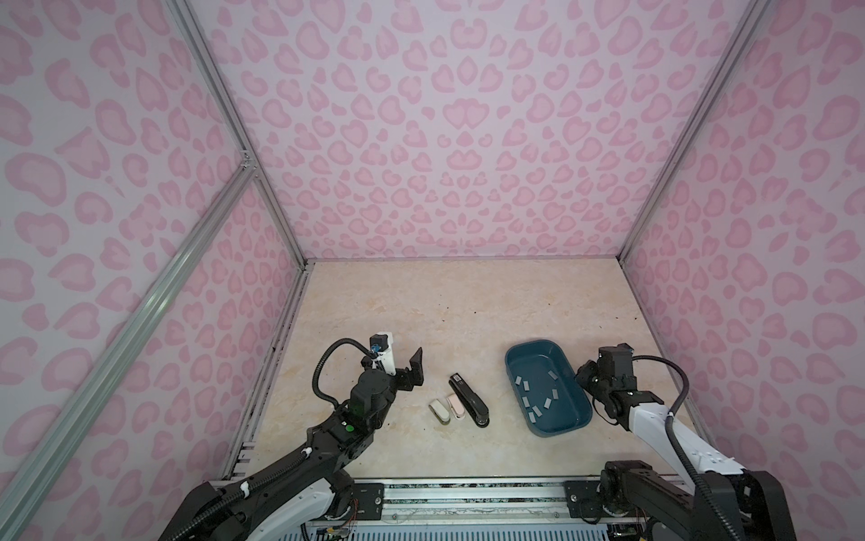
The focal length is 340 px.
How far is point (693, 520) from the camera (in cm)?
44.4
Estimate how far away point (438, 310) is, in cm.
109.4
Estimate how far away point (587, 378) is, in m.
0.810
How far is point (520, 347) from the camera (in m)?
0.924
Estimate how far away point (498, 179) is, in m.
1.035
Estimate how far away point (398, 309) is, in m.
1.097
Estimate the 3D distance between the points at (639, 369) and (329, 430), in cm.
84.2
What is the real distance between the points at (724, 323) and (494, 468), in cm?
67.5
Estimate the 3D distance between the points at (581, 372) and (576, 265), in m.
0.503
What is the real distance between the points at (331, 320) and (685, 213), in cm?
110.0
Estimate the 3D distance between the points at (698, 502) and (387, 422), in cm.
64.5
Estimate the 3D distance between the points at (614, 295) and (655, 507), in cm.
70.4
